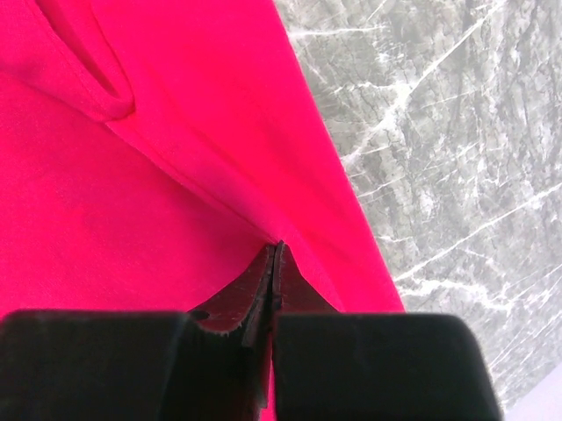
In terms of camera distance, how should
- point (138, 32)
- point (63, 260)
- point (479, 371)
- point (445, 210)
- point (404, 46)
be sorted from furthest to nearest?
point (445, 210) → point (404, 46) → point (63, 260) → point (138, 32) → point (479, 371)

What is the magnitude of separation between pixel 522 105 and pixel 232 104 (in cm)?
19.7

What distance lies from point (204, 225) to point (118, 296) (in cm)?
5.0

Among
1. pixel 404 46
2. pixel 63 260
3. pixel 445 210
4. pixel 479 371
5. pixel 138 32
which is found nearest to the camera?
pixel 479 371

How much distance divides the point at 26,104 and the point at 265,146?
0.086m

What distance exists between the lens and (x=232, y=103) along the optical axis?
13.9 cm

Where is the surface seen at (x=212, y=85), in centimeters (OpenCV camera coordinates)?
(-2.9, -4.8, 13.3)

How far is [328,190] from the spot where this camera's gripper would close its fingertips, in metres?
0.044

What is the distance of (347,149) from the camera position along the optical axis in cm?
17.8

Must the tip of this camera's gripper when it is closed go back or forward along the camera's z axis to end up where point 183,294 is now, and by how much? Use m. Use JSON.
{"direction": "forward", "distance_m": 0.019}

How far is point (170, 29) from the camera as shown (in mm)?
118

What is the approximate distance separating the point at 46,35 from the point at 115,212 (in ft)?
0.212

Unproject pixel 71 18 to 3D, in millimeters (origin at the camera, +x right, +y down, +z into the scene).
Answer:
(-68, -60, 107)

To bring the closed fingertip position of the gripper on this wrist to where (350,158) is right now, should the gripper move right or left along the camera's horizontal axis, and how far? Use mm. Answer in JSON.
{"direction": "right", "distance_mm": 38}

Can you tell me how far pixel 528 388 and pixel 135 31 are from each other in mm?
616

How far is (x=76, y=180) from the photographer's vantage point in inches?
5.03

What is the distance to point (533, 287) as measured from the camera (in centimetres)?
34.6

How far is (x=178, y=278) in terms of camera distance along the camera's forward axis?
0.537 feet

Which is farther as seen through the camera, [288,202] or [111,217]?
[288,202]

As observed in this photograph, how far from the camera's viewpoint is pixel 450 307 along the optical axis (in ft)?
0.950

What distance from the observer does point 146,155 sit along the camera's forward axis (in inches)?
5.21

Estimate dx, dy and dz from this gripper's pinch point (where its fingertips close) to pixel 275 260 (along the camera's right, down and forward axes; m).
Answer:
(0.001, 0.000, -0.028)

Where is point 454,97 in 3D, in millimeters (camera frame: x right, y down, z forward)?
(95, -63, 195)

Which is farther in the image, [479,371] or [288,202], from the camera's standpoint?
[288,202]

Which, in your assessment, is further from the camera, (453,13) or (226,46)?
(453,13)

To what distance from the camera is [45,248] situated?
13.3 centimetres

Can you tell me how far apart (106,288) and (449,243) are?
22.1 cm
